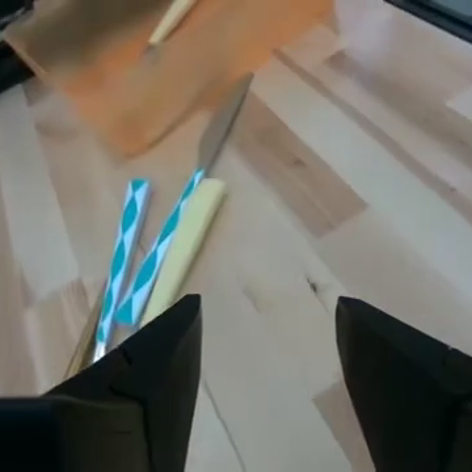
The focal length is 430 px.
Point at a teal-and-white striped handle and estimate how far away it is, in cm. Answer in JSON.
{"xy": [134, 303], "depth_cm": 24.4}
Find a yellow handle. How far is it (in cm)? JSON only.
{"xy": [209, 194], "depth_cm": 27.6}
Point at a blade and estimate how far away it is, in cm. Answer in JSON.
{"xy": [218, 130], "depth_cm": 31.8}
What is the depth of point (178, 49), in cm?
30.7
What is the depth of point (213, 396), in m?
0.210
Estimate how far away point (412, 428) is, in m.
0.070
